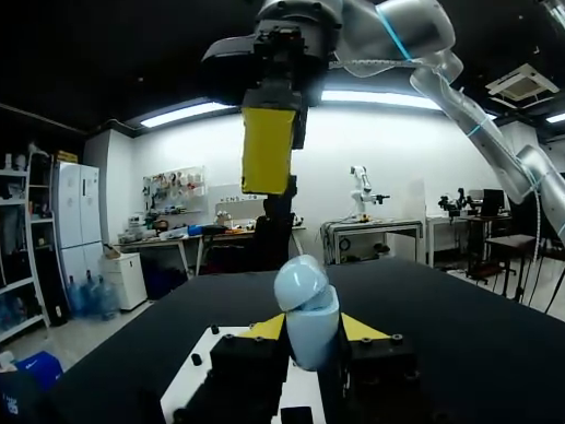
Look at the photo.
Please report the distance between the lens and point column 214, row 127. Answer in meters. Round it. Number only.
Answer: 3.3
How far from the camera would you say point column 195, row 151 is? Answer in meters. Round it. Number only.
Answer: 3.3
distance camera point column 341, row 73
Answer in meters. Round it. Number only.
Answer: 2.7
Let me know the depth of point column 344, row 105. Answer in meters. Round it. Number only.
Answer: 3.1
